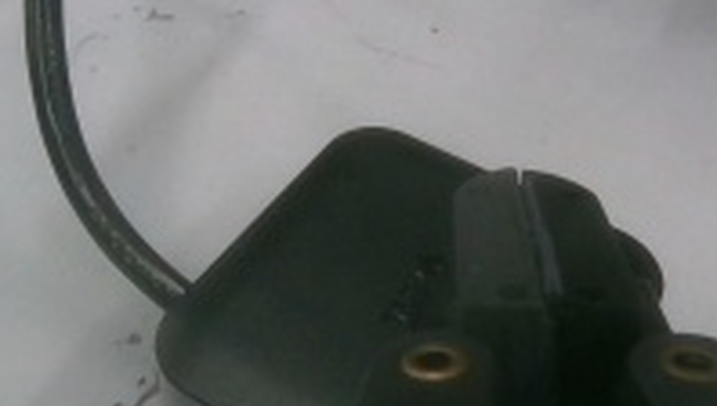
Going by depth from the camera, is the spot at (63, 48) the nearer one relative to the spot at (541, 81)? -> yes
For the log: distance between the spot at (494, 164) and the spot at (541, 81)? Report lengths in cm. Just the number. -> 4.6
depth from camera for the spot at (396, 59)
Report lengths in cm. Just the number. -> 24.6
